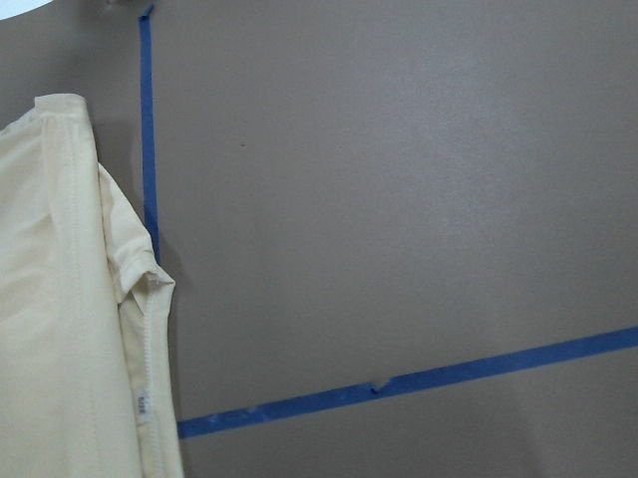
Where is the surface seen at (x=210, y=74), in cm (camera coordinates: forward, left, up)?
(37.3, 8.9, 13.3)

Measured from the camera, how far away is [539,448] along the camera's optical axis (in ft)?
0.774

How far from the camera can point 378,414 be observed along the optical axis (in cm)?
25.5

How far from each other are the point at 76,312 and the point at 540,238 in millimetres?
301

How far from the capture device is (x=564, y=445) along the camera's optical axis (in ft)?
0.770

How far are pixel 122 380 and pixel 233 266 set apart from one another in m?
0.097

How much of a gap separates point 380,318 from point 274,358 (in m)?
0.068

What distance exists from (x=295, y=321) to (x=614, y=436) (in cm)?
17.9

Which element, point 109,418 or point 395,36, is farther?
point 395,36

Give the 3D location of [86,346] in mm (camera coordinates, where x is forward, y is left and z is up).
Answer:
(297, 151, -70)

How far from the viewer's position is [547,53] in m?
0.325

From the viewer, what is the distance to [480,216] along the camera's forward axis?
28.9 centimetres

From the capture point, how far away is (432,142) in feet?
1.031

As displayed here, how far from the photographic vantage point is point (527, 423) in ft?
0.791

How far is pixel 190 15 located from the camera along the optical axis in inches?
15.87

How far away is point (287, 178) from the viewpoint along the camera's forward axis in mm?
324

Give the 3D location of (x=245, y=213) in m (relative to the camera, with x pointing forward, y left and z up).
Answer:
(0.319, 0.052, 0.017)

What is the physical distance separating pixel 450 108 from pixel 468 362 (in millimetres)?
173

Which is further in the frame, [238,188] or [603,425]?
[238,188]

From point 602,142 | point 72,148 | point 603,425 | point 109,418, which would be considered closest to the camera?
point 603,425

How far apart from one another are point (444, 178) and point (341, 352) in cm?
13.0

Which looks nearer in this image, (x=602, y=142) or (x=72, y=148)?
(x=602, y=142)

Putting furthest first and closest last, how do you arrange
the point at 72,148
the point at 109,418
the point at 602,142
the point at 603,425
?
the point at 72,148
the point at 602,142
the point at 109,418
the point at 603,425
